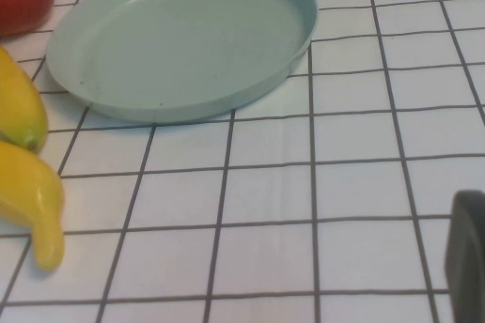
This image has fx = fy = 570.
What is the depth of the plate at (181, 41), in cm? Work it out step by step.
Real size ≈ 17.7 cm
Edge pixels: (52, 75), (317, 8)
Apparent size = √((317 − 52)² + (75 − 8)²) = 273 px
Distance = focal length × real size ÷ apparent size = 570 × 17.7 ÷ 273 = 37.0 cm
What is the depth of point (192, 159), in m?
0.313
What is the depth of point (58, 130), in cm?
34.5
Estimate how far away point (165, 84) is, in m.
0.360
